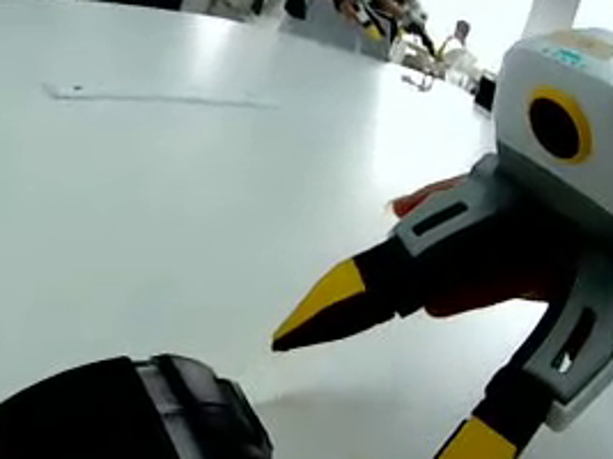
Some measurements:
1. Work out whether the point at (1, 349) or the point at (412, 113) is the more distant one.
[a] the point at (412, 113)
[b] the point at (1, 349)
a
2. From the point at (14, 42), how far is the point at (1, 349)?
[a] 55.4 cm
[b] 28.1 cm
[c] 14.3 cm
a
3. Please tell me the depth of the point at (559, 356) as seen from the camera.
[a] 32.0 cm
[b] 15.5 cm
b
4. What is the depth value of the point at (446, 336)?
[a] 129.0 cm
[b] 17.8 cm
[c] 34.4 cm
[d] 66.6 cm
c
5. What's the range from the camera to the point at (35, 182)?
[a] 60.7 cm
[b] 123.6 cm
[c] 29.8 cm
c
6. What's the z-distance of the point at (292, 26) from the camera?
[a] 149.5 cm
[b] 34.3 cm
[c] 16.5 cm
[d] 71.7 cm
a
